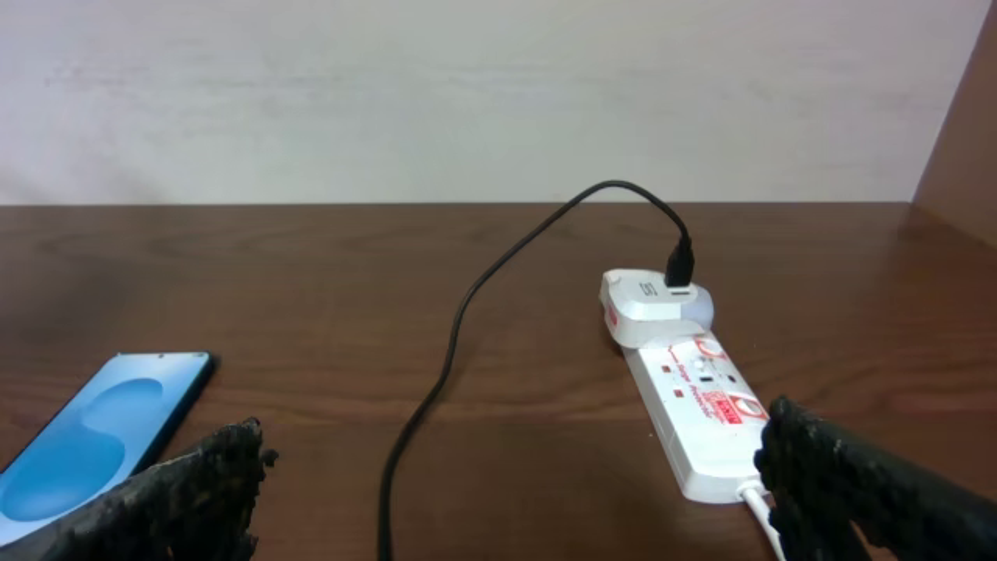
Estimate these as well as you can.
Prompt: can u tell if the phone is left or right of gripper
Tell me briefly.
Response: Going by the photo, left.

Prompt: how far forward must the claw go to be level with the phone
(in millimetres) Roughly is fine. Tell me briefly.
Response: 153mm forward.

